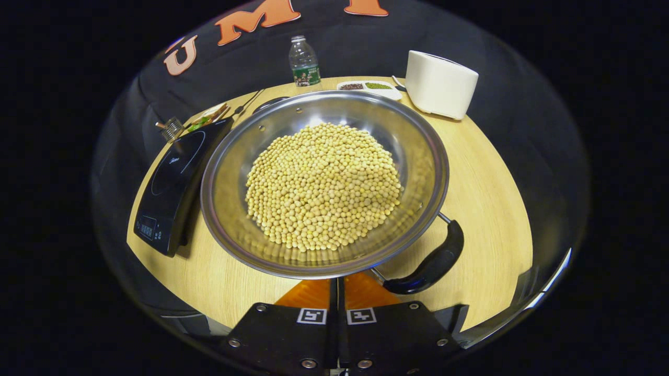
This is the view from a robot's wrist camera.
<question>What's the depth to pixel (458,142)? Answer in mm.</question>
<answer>about 253 mm</answer>
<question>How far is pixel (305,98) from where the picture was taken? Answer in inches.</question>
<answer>about 7.7 in</answer>
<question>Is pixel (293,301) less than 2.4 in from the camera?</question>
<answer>no</answer>
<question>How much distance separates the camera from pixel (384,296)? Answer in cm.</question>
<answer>about 8.0 cm</answer>
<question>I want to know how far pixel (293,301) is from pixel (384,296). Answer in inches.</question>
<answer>about 2.0 in</answer>
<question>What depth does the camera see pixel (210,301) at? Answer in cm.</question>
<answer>about 15.5 cm</answer>
